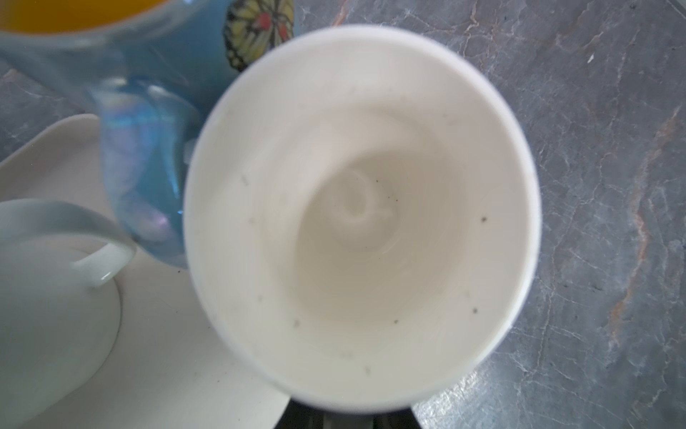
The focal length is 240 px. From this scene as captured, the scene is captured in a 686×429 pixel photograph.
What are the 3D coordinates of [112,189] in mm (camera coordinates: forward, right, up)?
(58, -58, 5)

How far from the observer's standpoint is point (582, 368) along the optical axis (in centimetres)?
15.3

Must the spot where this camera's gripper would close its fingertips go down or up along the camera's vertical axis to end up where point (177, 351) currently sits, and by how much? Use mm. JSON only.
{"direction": "down", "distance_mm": 26}

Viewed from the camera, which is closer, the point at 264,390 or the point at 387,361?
the point at 387,361

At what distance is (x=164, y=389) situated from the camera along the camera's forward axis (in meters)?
0.138

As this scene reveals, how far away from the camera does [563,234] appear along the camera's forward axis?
16.5 cm

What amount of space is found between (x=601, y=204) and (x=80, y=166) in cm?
35.5

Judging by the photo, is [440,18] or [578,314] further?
[440,18]

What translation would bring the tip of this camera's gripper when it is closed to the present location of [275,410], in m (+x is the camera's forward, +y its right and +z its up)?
(0.044, -0.043, -0.056)

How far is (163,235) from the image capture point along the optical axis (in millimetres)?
61

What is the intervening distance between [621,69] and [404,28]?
0.174 m

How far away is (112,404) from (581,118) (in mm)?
354

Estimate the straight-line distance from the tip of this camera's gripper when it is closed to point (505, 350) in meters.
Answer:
0.119

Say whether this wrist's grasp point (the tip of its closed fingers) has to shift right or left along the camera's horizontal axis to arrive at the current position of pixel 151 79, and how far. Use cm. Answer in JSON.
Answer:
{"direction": "left", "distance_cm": 4.6}

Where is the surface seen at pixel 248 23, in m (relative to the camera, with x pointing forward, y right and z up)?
(0.061, -0.026, 0.045)

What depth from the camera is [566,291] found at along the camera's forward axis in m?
0.159

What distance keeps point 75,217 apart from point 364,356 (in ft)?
0.387

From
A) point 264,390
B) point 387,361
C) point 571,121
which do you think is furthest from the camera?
point 571,121

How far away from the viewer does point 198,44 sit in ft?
0.181

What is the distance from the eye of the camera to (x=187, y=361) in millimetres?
140

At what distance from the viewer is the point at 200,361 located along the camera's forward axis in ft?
0.461

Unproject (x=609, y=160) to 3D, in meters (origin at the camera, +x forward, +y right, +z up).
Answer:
(0.175, 0.190, 0.035)

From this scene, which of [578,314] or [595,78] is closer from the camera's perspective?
[578,314]

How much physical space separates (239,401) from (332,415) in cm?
11.2

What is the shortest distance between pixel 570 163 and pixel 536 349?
12.4 centimetres

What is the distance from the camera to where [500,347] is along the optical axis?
0.152 metres

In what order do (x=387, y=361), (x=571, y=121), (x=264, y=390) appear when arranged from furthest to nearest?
1. (x=571, y=121)
2. (x=264, y=390)
3. (x=387, y=361)
